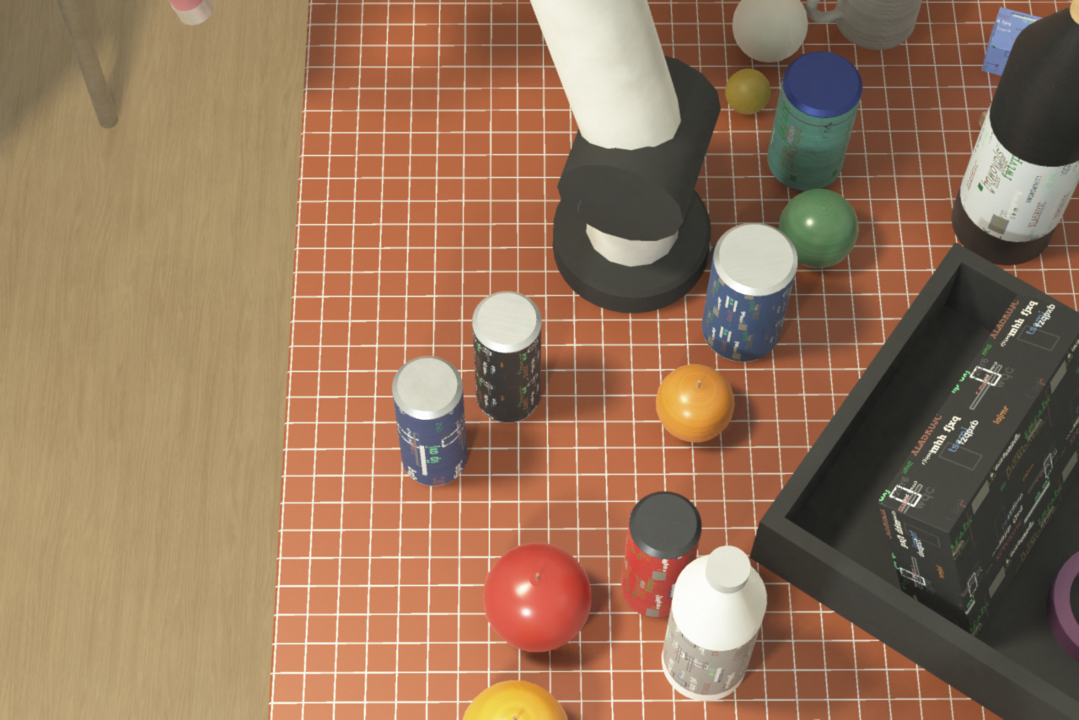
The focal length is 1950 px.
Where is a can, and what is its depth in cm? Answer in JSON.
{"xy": [431, 420], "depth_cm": 145.3}
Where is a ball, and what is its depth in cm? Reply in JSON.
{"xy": [748, 91], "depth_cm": 170.0}
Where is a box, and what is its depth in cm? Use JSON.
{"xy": [989, 466], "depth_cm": 139.5}
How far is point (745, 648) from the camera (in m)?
1.399
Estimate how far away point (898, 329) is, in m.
1.550
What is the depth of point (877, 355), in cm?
153.9
